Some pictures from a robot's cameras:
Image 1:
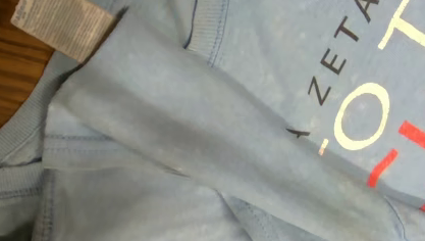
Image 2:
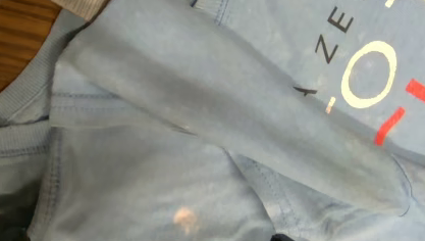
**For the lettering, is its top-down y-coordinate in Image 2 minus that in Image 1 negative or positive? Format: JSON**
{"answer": "negative"}

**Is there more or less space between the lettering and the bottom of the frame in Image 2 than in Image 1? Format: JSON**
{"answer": "more"}

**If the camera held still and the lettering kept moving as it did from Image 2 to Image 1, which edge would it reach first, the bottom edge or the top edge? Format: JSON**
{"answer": "the bottom edge"}

